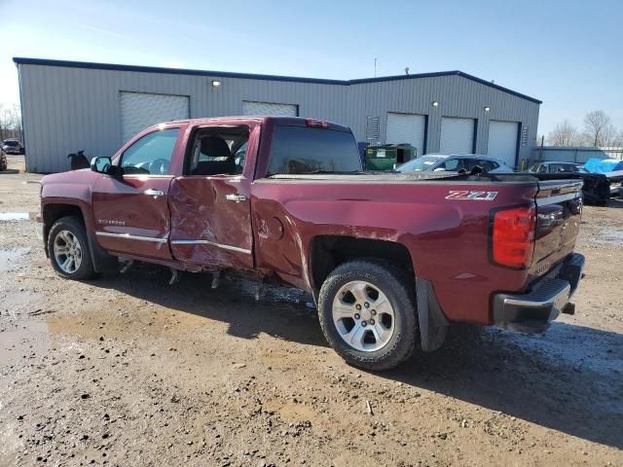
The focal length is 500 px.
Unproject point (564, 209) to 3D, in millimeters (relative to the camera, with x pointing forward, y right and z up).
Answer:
(3732, 1877, 177)

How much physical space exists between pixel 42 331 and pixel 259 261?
216 cm

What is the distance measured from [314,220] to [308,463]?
1.81 m

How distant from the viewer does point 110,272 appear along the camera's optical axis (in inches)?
249

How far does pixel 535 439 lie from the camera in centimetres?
307

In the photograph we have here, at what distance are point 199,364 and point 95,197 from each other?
2.83 m

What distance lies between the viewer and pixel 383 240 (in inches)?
145

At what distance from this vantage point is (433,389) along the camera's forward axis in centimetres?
370

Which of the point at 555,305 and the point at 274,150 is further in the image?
the point at 274,150

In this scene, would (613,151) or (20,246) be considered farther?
(613,151)

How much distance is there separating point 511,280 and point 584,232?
944 cm

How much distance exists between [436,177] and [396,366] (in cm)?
148

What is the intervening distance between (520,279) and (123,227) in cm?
422

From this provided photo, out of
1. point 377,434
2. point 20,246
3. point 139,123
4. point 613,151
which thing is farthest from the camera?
point 613,151

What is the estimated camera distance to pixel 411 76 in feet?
97.7

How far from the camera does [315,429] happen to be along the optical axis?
3.14 meters

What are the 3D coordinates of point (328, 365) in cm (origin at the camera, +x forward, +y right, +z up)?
(407, 14, -107)

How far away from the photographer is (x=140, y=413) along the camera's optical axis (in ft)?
10.8

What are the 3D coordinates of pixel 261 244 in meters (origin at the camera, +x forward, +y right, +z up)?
(4.44, -0.44, -0.10)

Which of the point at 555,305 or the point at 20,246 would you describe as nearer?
the point at 555,305

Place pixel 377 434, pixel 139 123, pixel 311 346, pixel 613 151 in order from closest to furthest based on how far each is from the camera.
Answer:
1. pixel 377 434
2. pixel 311 346
3. pixel 139 123
4. pixel 613 151

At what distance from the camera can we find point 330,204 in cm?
388

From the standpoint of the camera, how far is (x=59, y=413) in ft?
10.7
